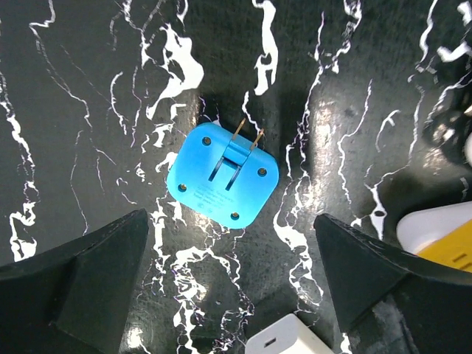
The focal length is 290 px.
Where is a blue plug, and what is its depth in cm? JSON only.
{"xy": [222, 176], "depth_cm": 18.5}
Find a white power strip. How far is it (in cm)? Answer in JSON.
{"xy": [287, 337], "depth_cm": 21.7}
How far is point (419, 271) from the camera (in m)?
0.07
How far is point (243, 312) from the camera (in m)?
0.24
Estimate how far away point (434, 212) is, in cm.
18.5
